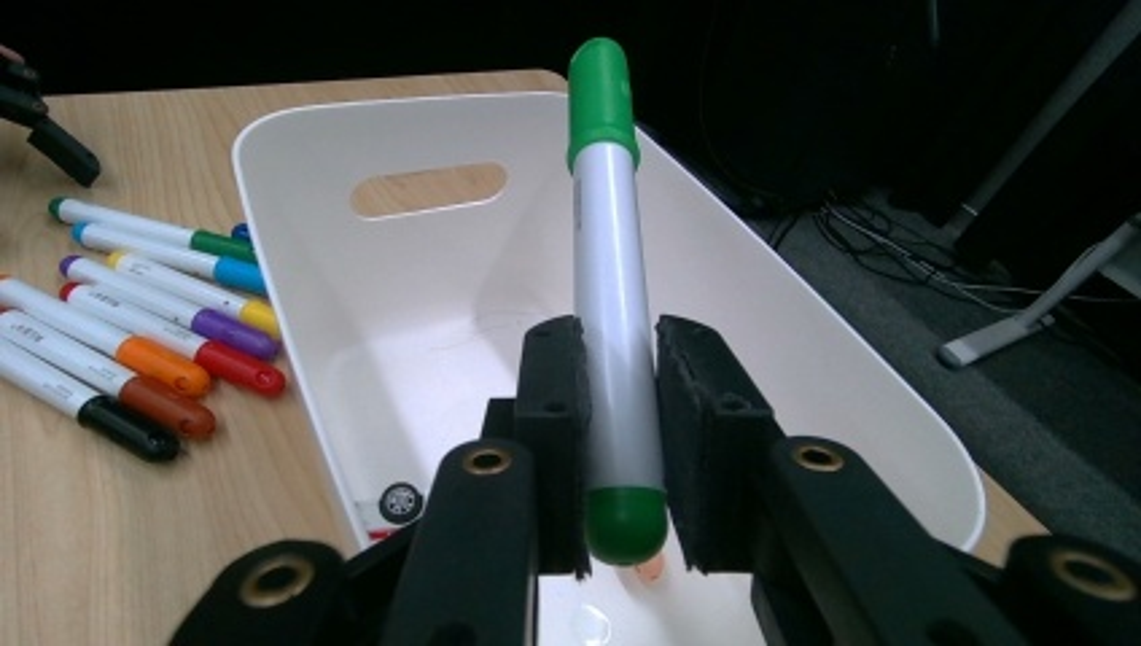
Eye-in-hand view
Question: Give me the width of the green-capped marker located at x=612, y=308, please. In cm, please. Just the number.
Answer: 1.4

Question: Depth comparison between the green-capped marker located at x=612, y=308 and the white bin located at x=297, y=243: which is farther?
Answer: white bin

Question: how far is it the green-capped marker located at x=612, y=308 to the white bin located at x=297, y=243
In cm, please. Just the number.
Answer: 21.3

